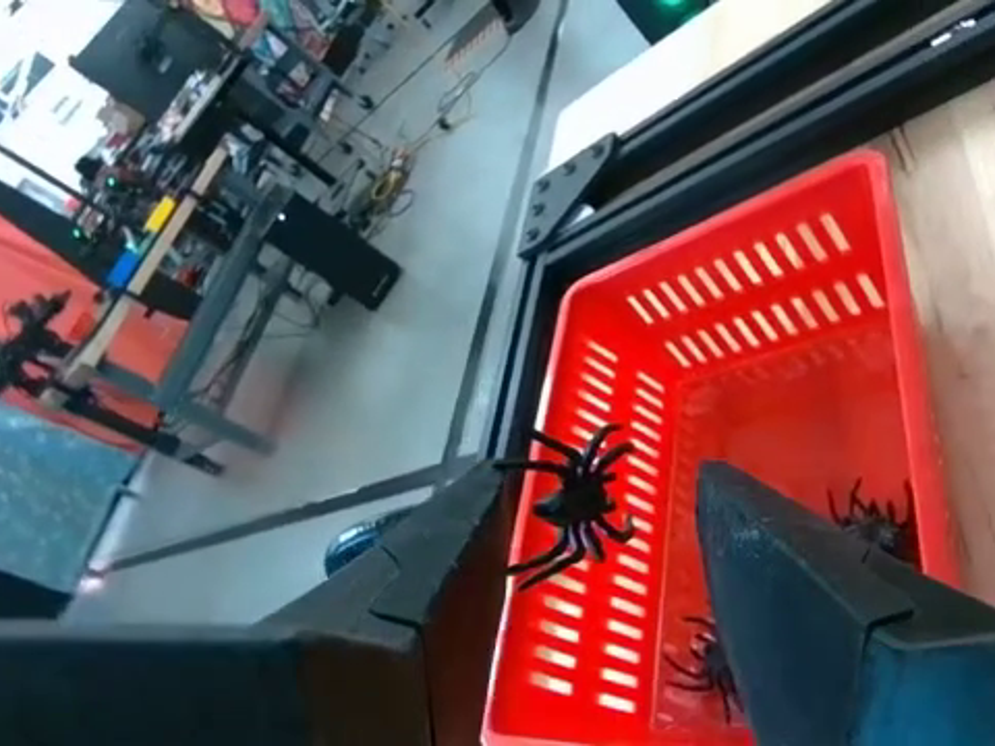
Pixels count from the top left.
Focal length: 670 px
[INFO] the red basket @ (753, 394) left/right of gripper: right
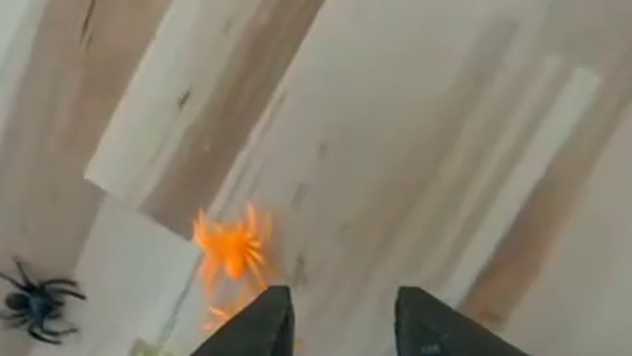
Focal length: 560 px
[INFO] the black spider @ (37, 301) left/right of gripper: left
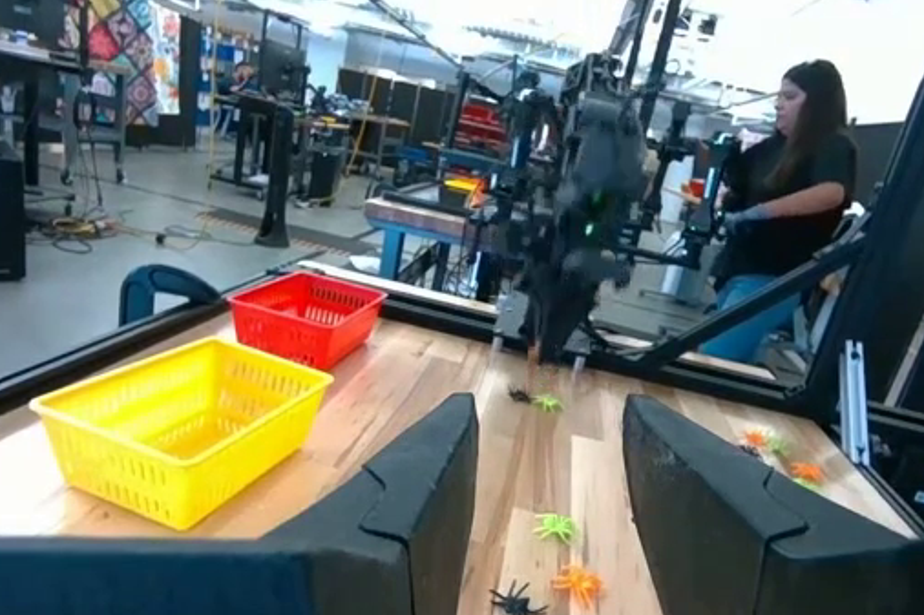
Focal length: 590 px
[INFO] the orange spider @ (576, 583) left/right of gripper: right
